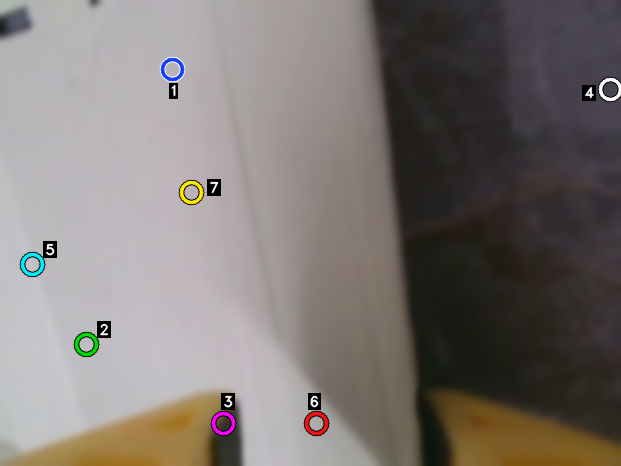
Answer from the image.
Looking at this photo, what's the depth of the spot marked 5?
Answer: About 15.6 cm.
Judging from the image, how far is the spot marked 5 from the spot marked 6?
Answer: About 9.1 cm.
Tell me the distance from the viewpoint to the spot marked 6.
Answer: About 11.5 cm.
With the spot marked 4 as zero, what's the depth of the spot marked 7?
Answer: About 4.1 cm.
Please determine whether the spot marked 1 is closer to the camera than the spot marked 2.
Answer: Yes.
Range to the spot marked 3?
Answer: About 8.6 cm.
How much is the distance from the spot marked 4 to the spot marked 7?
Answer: About 7.7 cm.
